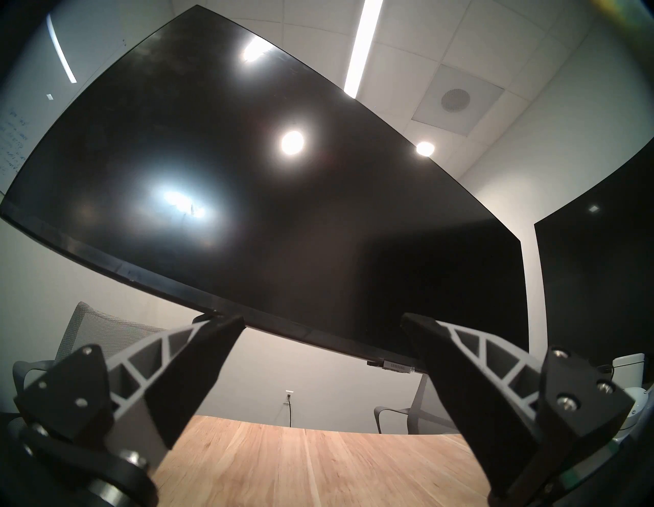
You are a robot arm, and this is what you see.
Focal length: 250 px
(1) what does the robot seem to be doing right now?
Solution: it's holding its open, empty gripper over a table, with no clear task under way.
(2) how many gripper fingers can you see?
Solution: two fingers
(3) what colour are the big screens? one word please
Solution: black
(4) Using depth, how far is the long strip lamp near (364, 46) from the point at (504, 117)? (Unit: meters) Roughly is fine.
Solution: 1.4 metres
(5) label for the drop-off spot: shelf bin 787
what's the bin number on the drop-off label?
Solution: bin 787
